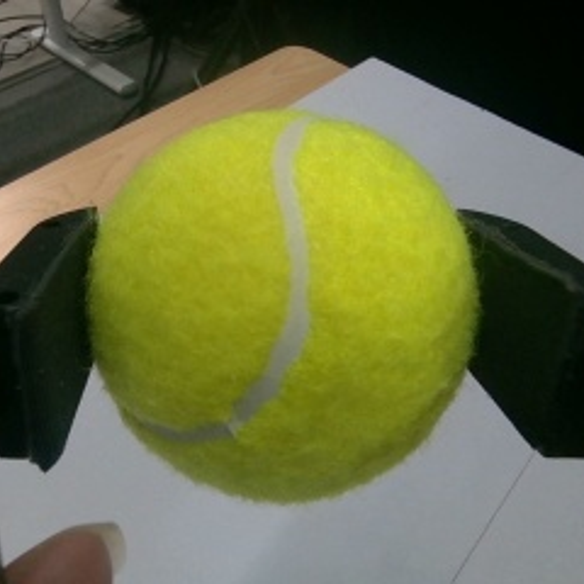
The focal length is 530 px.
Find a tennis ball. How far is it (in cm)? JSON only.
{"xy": [281, 293], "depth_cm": 7.8}
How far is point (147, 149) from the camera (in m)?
0.461
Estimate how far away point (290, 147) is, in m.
0.086
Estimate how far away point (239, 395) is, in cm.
8.1
